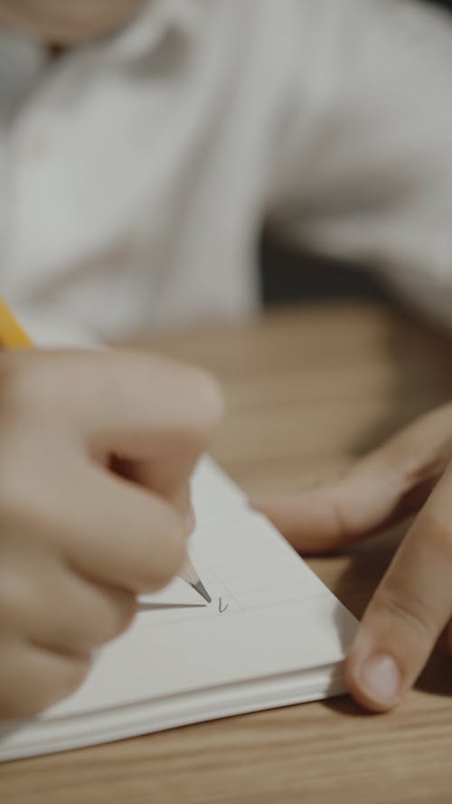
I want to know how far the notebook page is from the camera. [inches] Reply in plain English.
The notebook page sits about 15.0 inches away.
